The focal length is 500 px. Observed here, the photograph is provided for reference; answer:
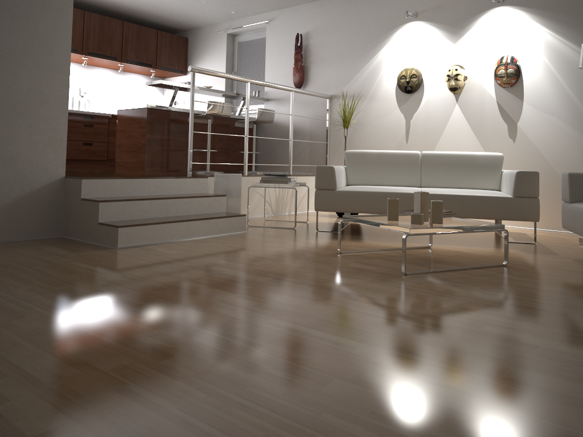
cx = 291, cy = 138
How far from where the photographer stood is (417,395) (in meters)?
1.29

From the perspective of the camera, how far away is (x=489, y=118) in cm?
524

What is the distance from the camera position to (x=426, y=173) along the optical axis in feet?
15.2

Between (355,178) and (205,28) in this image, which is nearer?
(355,178)

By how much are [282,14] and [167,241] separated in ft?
14.6

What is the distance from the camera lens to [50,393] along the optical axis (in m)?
1.25

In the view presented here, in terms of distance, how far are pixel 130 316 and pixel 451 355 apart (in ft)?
3.77

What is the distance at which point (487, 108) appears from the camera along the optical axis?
5.26 meters

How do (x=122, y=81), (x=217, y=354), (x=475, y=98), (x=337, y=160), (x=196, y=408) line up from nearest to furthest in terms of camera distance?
(x=196, y=408) < (x=217, y=354) < (x=475, y=98) < (x=337, y=160) < (x=122, y=81)

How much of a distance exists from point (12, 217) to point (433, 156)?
3.52 meters

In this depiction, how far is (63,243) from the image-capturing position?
3.45 meters

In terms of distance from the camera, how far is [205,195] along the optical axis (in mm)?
4226

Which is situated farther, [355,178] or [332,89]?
[332,89]

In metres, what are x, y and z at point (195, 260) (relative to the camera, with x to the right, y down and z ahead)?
(-0.57, 0.72, 2.95)

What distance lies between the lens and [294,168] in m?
6.87

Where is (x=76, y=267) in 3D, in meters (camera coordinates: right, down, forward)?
(-1.16, 0.70, 2.69)

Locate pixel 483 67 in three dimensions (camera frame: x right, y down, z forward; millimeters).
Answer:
(2040, -754, 5310)

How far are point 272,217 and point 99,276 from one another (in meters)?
3.05

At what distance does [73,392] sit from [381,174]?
3769 millimetres

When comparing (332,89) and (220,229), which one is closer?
(220,229)

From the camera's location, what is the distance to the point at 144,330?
172 cm

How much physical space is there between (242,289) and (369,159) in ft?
8.95

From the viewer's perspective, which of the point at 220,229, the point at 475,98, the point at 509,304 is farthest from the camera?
the point at 475,98
